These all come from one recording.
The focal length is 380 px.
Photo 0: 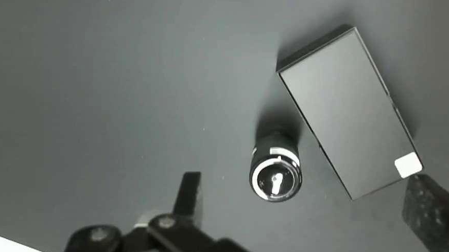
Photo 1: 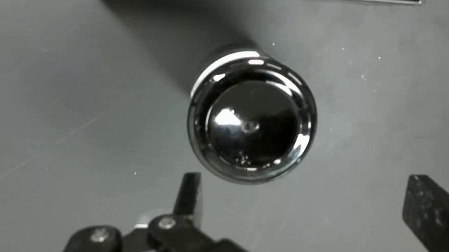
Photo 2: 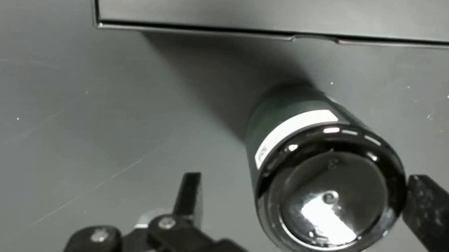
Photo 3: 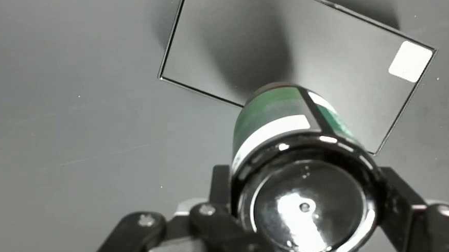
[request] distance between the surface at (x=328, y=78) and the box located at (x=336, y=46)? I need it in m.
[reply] 0.026m.
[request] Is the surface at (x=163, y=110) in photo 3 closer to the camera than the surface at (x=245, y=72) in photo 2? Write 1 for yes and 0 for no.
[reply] 0
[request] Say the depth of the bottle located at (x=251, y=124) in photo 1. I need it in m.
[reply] 0.177m.
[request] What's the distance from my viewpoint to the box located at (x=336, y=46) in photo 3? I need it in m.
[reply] 0.298m.
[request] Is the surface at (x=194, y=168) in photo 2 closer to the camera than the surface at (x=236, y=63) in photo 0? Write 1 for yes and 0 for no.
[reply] 1
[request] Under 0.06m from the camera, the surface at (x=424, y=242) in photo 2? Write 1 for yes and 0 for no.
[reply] 0
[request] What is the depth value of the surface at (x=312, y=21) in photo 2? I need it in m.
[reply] 0.171m.
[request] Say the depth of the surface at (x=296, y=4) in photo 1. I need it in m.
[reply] 0.276m.
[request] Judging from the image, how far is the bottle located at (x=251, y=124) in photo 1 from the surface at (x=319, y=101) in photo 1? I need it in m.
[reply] 0.139m.
